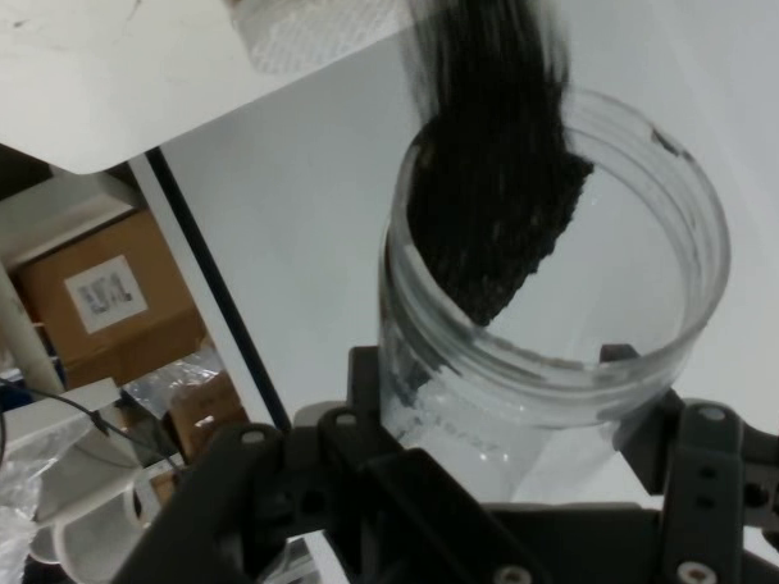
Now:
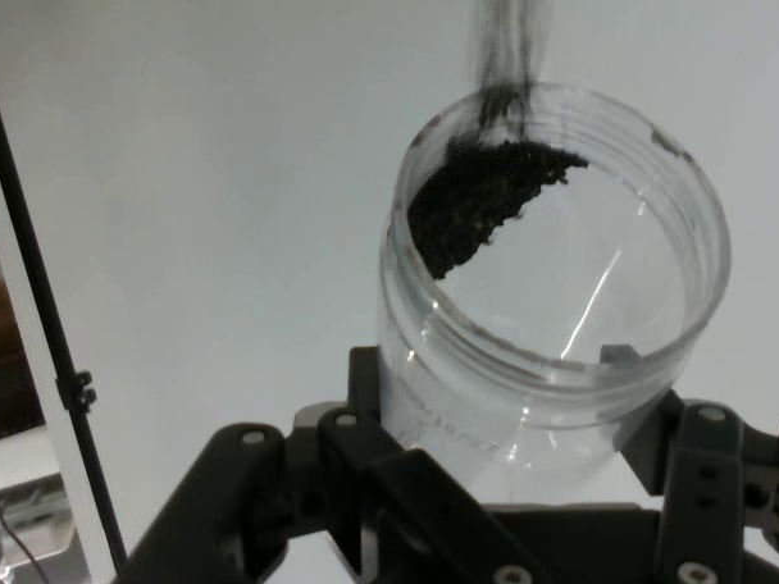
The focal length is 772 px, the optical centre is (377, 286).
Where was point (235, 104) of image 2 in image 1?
[396, 175]
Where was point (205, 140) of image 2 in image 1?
[376, 214]
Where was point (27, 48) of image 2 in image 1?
[211, 169]
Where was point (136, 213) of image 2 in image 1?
[328, 293]
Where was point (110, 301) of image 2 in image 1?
[321, 378]
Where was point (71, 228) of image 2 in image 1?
[275, 319]
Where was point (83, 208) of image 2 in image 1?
[283, 298]
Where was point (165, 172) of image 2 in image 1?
[346, 251]
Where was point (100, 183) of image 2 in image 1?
[293, 274]
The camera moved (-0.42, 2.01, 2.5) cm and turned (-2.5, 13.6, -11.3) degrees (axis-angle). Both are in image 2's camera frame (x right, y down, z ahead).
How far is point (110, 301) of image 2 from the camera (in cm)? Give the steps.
Match in image 1: (321, 378)
Lens distortion: small
Corrected for the turn = (321, 378) rotated by (2.5, -13.6, 11.3) degrees = (117, 316)
Disparity in y = 316 - 301 = 15 px
Pixels from centre = 316 - 286 = 30 px
Depth = (focal length * move down - pixels from centre * move ahead) / disparity = (772 * 2.01 - 30 * 2.5) / 15 = (1551.72 - 75) / 15 = 1476.72 / 15 = 98.4 cm
